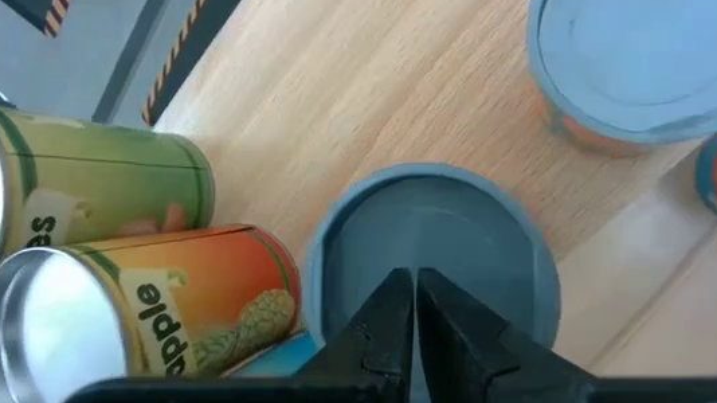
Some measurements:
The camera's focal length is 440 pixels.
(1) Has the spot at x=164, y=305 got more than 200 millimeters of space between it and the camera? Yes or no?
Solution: No.
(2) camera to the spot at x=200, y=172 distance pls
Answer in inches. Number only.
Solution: 9
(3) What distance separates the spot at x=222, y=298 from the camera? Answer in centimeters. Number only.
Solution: 16
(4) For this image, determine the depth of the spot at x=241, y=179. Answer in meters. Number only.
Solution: 0.23
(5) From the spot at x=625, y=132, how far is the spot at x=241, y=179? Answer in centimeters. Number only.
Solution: 17
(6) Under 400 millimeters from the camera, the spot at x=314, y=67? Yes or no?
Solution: Yes.
